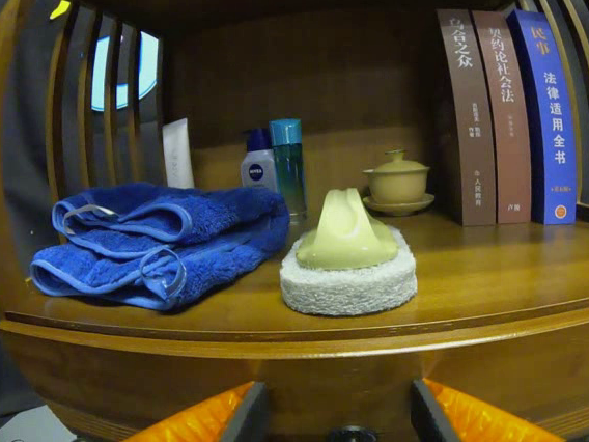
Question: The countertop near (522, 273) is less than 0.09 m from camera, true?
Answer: No.

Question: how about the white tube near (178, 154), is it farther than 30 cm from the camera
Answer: Yes.

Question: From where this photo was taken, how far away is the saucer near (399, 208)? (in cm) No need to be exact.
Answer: 37 cm.

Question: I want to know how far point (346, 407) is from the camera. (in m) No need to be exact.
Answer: 0.13 m.

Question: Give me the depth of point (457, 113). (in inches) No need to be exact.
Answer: 11 in.

